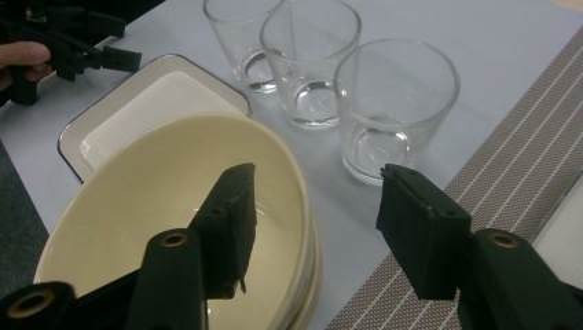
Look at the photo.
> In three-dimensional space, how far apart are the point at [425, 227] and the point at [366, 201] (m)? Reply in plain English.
roughly 0.163 m
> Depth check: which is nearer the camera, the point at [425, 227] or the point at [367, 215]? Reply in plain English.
The point at [425, 227].
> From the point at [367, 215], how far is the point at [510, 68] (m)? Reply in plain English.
That's roughly 0.199 m.
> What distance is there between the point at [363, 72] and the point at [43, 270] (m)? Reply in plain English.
approx 0.213 m
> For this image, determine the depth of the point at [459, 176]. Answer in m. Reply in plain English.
The point at [459, 176] sits about 0.230 m away.
